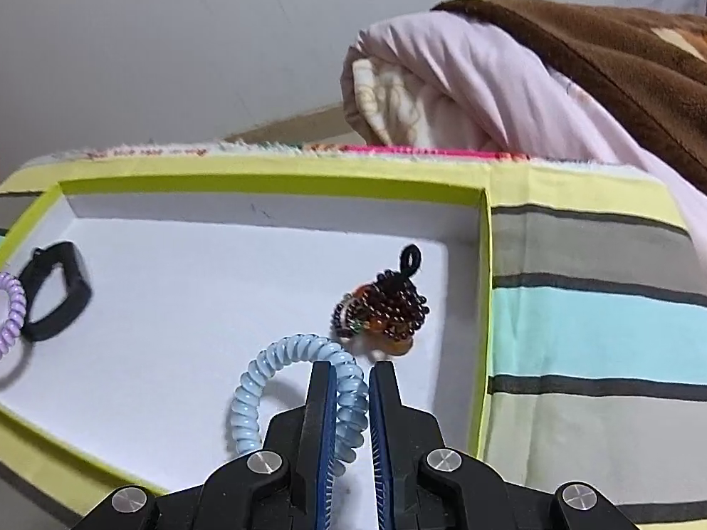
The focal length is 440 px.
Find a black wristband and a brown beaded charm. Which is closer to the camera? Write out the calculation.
Black wristband: pixel (44, 258), depth ≈ 22.3 cm
Brown beaded charm: pixel (388, 310), depth ≈ 16.1 cm
Compare the depths: 16.1 < 22.3
Closer: brown beaded charm
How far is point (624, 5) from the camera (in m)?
1.19
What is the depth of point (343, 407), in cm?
12.4
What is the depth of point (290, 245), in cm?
22.3
